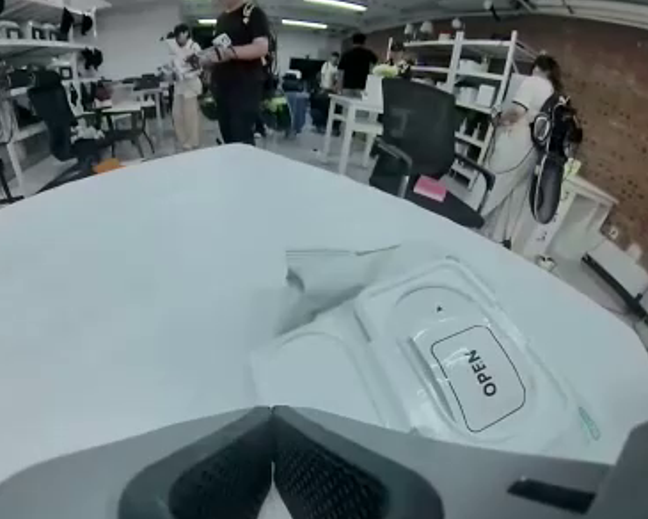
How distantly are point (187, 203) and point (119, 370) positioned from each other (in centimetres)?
21.5

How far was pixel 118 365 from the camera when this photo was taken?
11.1 centimetres

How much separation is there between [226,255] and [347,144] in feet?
8.246

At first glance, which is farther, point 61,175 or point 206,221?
point 61,175

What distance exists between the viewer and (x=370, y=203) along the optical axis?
34.3 centimetres

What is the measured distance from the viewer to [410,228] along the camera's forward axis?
1.004 feet

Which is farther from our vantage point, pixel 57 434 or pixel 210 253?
pixel 210 253

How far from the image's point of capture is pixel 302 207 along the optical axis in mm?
309

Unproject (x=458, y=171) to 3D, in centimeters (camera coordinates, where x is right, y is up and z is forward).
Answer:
(195.5, 125.7, 373.2)

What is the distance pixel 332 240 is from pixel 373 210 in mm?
94

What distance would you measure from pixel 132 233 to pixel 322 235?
186 mm

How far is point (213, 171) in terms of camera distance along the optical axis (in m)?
0.367

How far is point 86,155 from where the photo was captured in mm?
1750

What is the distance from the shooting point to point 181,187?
311 mm

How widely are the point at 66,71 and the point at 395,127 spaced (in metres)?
3.401

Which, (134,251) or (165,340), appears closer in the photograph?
(165,340)

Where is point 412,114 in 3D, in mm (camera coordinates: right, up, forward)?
(509, 794, 1412)

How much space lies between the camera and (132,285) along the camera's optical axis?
0.163 meters

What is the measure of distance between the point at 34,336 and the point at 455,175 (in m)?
4.490

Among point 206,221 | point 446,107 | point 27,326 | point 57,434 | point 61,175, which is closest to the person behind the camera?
point 57,434

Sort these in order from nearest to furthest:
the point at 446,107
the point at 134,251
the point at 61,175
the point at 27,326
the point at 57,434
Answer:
1. the point at 57,434
2. the point at 27,326
3. the point at 134,251
4. the point at 446,107
5. the point at 61,175

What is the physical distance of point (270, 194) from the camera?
0.324 meters

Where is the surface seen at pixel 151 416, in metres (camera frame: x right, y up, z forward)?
(-0.078, -0.074, 0.096)
